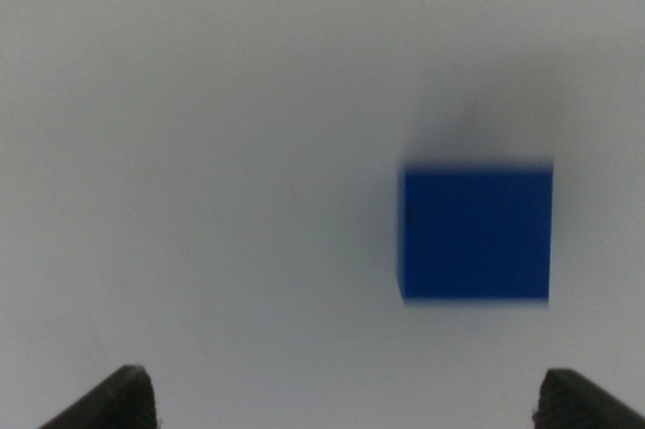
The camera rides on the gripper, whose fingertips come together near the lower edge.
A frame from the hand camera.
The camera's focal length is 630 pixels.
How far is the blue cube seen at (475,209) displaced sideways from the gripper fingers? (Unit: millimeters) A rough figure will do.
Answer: 49 mm right
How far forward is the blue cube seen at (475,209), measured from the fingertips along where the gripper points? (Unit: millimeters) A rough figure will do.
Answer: 104 mm
